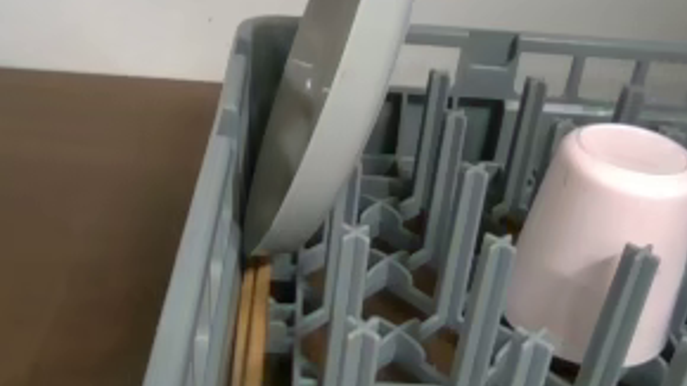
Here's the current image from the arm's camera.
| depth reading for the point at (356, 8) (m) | 0.265 |
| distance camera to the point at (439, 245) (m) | 0.407 |
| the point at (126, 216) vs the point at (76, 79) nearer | point at (126, 216) |
